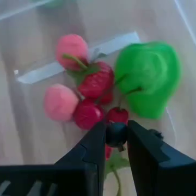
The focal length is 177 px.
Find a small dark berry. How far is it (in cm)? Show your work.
Pixel: (116, 133)
Edge pixels: (116, 122), (116, 147)
Size in pixels = 147 - 122 = 25 px
Actual size ~ 1.5 cm
Depth = focal length * actual size / size in pixels = 177 * 1.5 / 25 = 10.6 cm
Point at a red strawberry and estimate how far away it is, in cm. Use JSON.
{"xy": [97, 82], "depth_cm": 13.4}
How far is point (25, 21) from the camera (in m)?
0.175
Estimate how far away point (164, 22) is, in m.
0.169
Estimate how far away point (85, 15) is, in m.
0.173
